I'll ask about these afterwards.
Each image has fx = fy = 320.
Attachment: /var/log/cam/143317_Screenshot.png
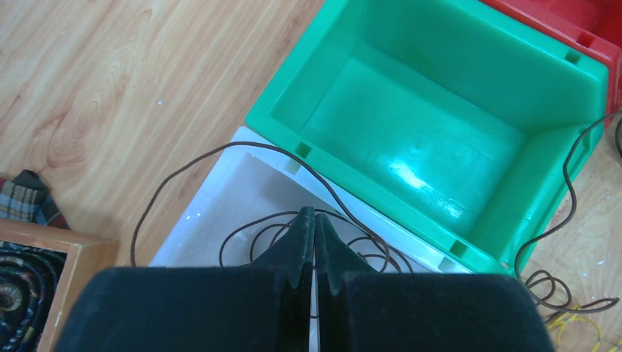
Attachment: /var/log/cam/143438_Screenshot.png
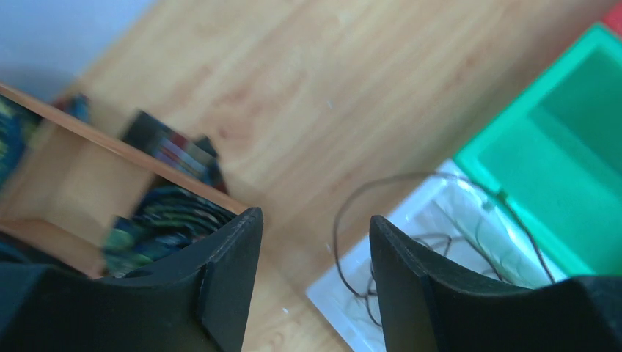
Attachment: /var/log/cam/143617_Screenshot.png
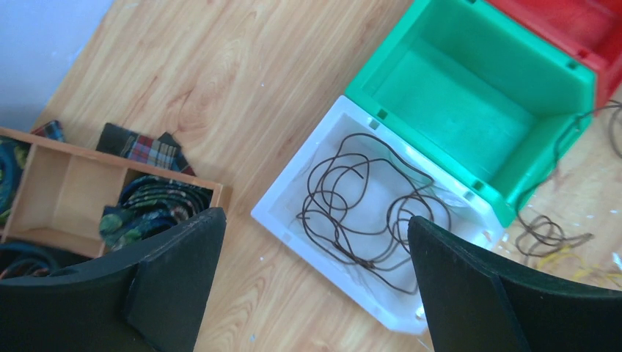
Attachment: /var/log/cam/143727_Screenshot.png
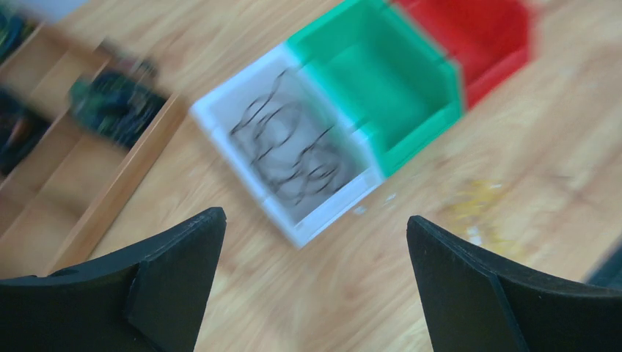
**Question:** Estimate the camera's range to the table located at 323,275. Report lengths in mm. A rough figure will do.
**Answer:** ~357 millimeters

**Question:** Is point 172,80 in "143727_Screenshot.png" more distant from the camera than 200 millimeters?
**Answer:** Yes

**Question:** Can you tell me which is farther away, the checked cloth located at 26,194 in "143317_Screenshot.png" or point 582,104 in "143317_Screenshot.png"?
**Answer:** The checked cloth located at 26,194 in "143317_Screenshot.png"

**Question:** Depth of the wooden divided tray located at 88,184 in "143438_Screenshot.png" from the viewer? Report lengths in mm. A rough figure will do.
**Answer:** ~272 millimeters

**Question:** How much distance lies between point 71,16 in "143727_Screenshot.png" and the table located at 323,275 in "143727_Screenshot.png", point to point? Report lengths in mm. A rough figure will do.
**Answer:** ~498 millimeters

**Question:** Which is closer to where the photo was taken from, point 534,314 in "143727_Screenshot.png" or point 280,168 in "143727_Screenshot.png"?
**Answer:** Point 534,314 in "143727_Screenshot.png"

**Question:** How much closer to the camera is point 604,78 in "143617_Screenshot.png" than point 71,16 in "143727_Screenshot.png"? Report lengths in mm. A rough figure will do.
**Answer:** 209 millimeters

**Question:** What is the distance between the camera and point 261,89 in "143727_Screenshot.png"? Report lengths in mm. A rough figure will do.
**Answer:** ~367 millimeters

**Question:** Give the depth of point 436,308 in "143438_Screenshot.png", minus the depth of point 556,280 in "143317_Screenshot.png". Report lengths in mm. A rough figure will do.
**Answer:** -154 millimeters

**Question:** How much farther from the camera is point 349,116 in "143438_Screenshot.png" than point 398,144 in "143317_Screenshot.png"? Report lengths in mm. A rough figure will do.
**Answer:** 45 millimeters

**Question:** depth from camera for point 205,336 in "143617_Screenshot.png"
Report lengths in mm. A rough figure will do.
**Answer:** ~333 millimeters

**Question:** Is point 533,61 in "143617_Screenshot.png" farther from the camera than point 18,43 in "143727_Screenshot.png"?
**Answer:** No

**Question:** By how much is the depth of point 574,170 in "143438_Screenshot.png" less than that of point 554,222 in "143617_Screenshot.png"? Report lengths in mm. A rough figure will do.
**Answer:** 49 millimeters

